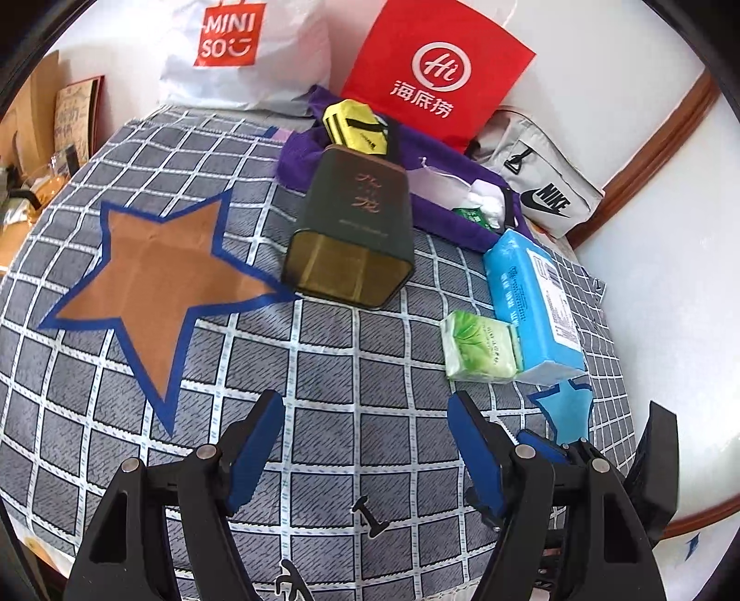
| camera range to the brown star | 15.8 centimeters |
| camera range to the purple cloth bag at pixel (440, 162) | 40.0 centimeters |
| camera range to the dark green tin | 16.4 centimeters |
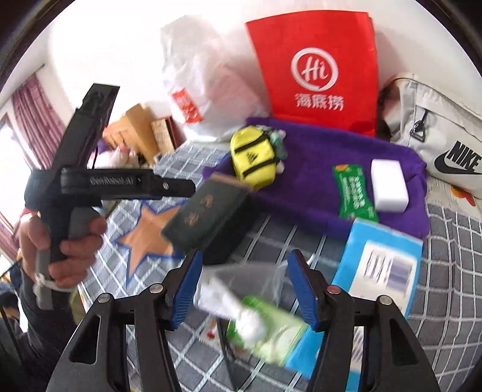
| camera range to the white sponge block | 20.0 centimeters |
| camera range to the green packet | 24.2 centimeters |
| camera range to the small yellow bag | 29.3 centimeters |
